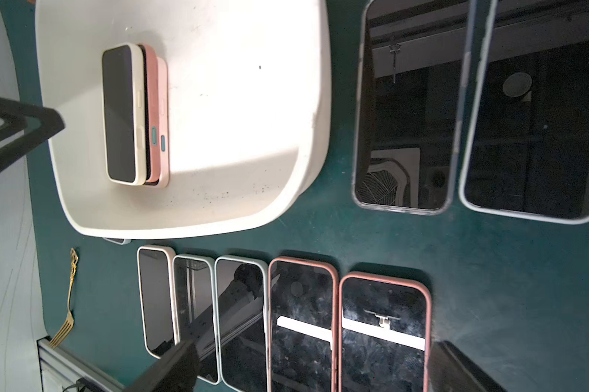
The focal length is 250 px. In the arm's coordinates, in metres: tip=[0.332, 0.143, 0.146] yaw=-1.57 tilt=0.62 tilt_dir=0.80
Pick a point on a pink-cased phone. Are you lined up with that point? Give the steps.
Pink-cased phone: at (150, 54)
Spot straight below the gripper: (377, 275)
Gap right in the picture: about -0.256 m
Gap up in the picture: about 0.217 m
Picture right, in the arm's axes = (cos(yaw), sin(yaw)) = (cos(-1.57), sin(-1.57)) = (0.001, -1.000)
Picture up, in the arm's axes = (-sin(yaw), cos(yaw)) = (1.000, 0.001)
Move = gap right * picture right + gap up * picture up = -0.256 * (0.001, -1.000) + 0.217 * (1.000, 0.001) = (0.217, 0.256) m
Target = tip + move = (0.332, 0.143) + (0.217, 0.256) = (0.549, 0.399) m
Length of the move = sqrt(0.217^2 + 0.256^2) = 0.336 m
Lined up (within 0.02 m)? 0.336 >= 0.02, so no
